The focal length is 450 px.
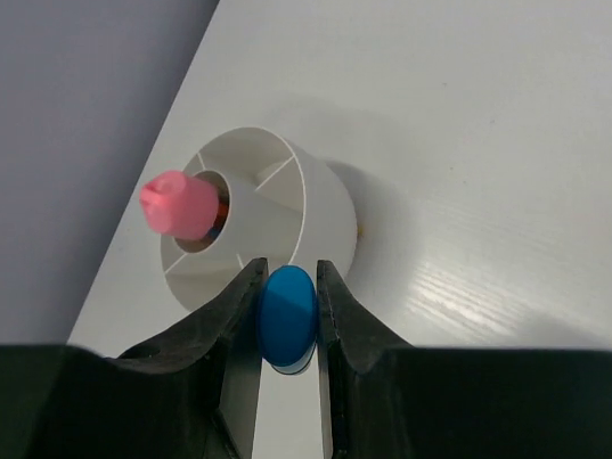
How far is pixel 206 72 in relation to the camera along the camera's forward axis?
21.62 inches

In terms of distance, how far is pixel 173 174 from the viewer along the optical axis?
28.3cm

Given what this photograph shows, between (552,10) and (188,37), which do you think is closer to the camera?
(552,10)

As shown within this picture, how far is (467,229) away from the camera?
0.320m

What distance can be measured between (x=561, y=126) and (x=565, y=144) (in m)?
0.013

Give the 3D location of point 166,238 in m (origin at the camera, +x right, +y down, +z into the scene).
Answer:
(-0.113, 0.007, 0.366)

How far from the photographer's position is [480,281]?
1.006 ft

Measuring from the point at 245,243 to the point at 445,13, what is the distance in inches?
10.16

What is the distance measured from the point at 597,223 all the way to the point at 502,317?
0.083 m

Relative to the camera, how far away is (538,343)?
0.915 ft

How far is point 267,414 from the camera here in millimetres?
78

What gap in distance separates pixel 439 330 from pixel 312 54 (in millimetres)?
296

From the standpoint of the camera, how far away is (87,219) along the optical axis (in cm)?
60.2

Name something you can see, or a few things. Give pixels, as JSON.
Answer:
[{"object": "blue cap", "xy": [285, 320]}]

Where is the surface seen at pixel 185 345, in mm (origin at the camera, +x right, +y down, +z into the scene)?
(-21, 21, 80)

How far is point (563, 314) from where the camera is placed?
0.898 feet

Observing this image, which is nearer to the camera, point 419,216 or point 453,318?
point 453,318

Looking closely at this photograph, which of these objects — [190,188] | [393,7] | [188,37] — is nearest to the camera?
[190,188]
